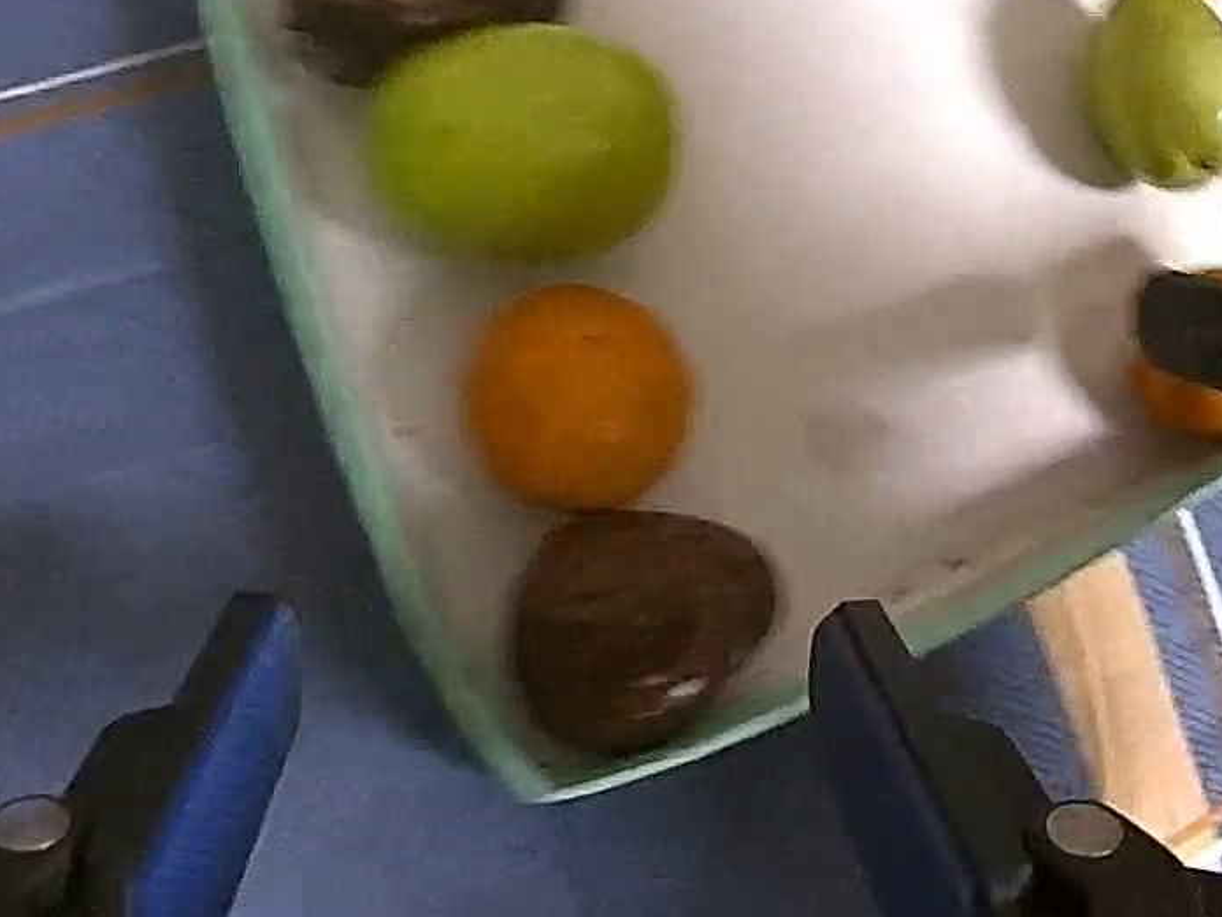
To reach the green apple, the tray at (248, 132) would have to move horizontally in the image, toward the right.
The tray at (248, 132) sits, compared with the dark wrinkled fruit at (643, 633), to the left in the photo.
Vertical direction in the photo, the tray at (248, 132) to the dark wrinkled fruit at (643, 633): down.
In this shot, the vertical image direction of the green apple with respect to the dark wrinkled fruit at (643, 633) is up.
